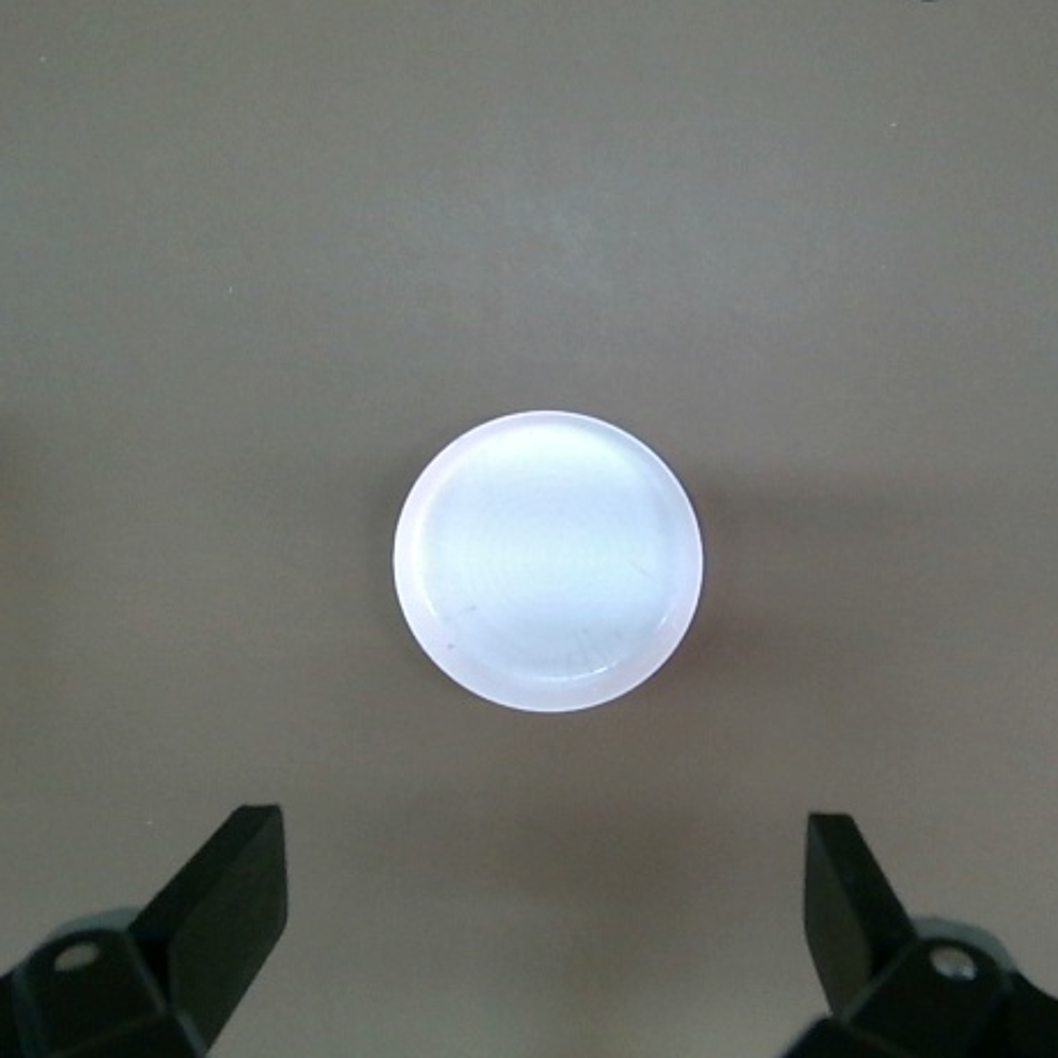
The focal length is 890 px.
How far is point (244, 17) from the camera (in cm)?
50.5
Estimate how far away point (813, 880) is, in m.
0.143
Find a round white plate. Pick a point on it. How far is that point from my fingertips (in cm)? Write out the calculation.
Where the fingertips would meet: at (552, 834), depth ≈ 16.4 cm
Round white plate: at (547, 558), depth ≈ 54.3 cm
Forward = object depth − fingertip depth = 54.3 − 16.4 = 37.9 cm
Right of the fingertips ≈ -2.8 cm
Down from the fingertips ≈ -3.0 cm
Total distance = √(forward² + right² + down²) = √(37.9² + (-2.8)² + (-3.0)²) = 38.1 cm
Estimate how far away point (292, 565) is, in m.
0.554
